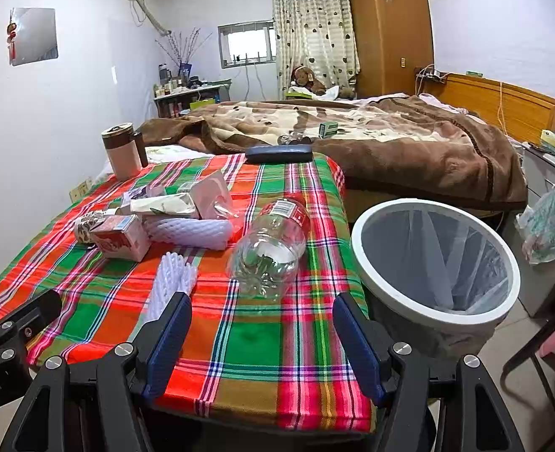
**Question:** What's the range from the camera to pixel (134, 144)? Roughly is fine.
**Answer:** Around 55 cm

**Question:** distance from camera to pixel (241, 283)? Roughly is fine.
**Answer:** Around 25 cm

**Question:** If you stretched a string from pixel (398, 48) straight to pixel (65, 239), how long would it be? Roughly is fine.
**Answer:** Around 248 cm

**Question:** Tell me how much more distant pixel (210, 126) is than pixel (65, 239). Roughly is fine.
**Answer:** Around 69 cm

